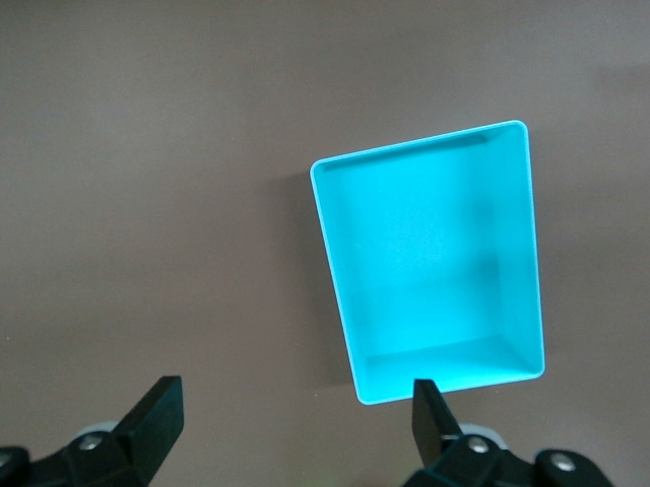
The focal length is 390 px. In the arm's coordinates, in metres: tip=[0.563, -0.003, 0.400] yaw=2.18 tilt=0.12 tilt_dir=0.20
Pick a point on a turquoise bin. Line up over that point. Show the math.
Turquoise bin: at (428, 218)
Going straight down, the gripper lands at: (327, 237)
Gap right in the picture ≈ 0.137 m
Gap up in the picture ≈ 0.008 m
Picture right, in the arm's axes = (cos(yaw), sin(yaw)) = (cos(2.18), sin(2.18)) = (-0.572, 0.820)
Picture up, in the arm's axes = (-sin(yaw), cos(yaw)) = (-0.820, -0.572)
Move = gap right × picture right + gap up × picture up = 0.137 × (-0.572, 0.820) + 0.008 × (-0.820, -0.572) = (-0.085, 0.108) m
Goal = tip + move = (0.563, -0.003) + (-0.085, 0.108) = (0.478, 0.105) m
Distance to move = √((-0.085)² + 0.108²) = 0.137 m
Lined up already (within 0.02 m)? 0.137 ≥ 0.02, so no
